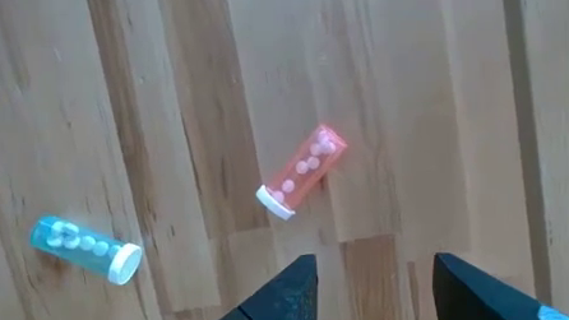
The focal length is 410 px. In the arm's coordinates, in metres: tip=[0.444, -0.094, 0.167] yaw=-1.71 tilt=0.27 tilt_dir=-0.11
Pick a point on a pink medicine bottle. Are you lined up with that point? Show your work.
Pink medicine bottle: pixel (281, 194)
Spot straight below the gripper: (361, 203)
Offset right in the picture ≈ -0.051 m
Offset up in the picture ≈ 0.007 m
Picture right, in the arm's axes = (cos(yaw), sin(yaw)) = (cos(-1.71), sin(-1.71)) = (-0.139, -0.990)
Picture up, in the arm's axes = (-sin(yaw), cos(yaw)) = (0.990, -0.139)
Move = offset right × picture right + offset up × picture up = -0.051 × (-0.139, -0.990) + 0.007 × (0.990, -0.139) = (0.014, 0.050) m
Target = tip + move = (0.444, -0.094) + (0.014, 0.050) = (0.458, -0.044) m
Distance to move = √(0.014² + 0.050²) = 0.052 m
Lined up (within 0.02 m)? 0.052 ≥ 0.02, so no
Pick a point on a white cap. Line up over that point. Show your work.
White cap: pixel (125, 261)
Spot straight below the gripper: (361, 203)
Offset right in the picture ≈ -0.153 m
Offset up in the picture ≈ -0.038 m
Picture right, in the arm's axes = (cos(yaw), sin(yaw)) = (cos(-1.71), sin(-1.71)) = (-0.139, -0.990)
Picture up, in the arm's axes = (-sin(yaw), cos(yaw)) = (0.990, -0.139)
Move = offset right × picture right + offset up × picture up = -0.153 × (-0.139, -0.990) + (-0.038) × (0.990, -0.139) = (-0.016, 0.157) m
Target = tip + move = (0.444, -0.094) + (-0.016, 0.157) = (0.428, 0.063) m
Distance to move = √((-0.016)² + 0.157²) = 0.158 m
Already lined up (within 0.02 m)? 0.158 ≥ 0.02, so no
